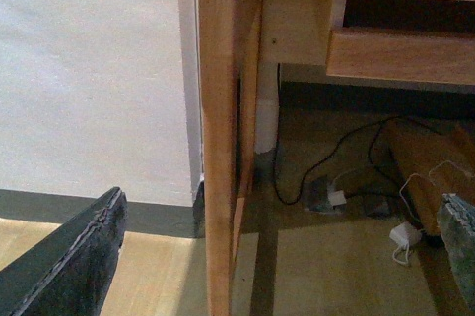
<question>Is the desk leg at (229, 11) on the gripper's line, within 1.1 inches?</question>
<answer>Nope</answer>
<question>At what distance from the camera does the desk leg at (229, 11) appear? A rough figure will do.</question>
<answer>15 inches</answer>
